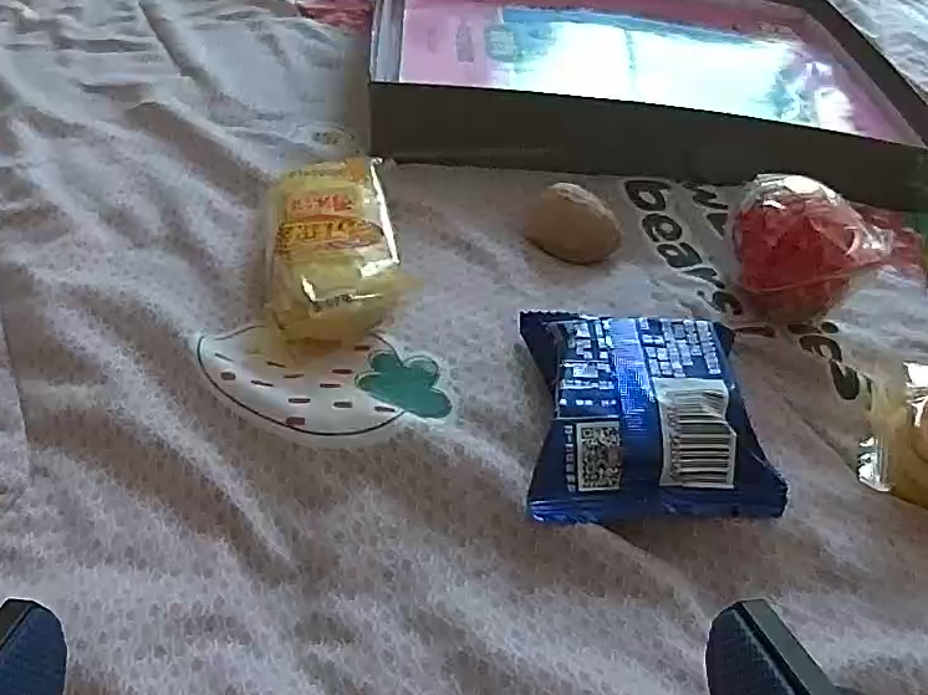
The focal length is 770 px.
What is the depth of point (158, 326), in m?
0.237
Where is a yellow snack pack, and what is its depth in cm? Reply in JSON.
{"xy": [330, 248], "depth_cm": 23.9}
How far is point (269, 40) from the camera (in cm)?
40.6
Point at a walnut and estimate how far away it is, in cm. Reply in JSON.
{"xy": [572, 224], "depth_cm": 27.8}
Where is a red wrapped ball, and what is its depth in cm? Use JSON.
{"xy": [798, 234], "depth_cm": 22.7}
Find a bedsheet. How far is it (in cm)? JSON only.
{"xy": [219, 628], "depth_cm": 17.4}
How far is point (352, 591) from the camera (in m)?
0.184
